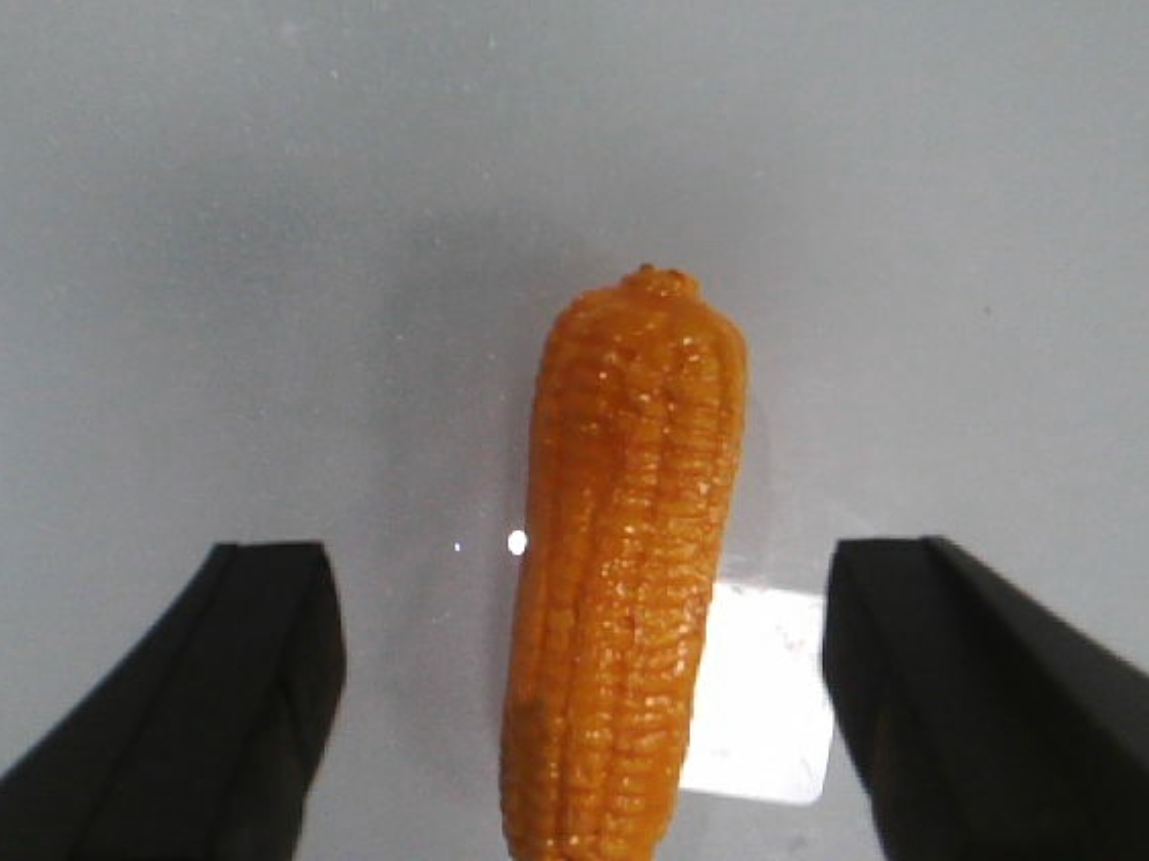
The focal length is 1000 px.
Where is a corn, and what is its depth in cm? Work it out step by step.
Pixel: (637, 417)
Edges: (525, 557), (714, 575)
Size in pixels = sqrt((714 - 525)^2 + (575 - 557)^2) = 190 px
Actual size: about 3.6 cm
Distance from the camera = focal length * actual size / size in pixels = 1000 * 3.6 / 190 = 18.9 cm
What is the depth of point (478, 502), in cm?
23.4
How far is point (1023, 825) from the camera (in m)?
0.072
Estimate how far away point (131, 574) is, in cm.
23.6
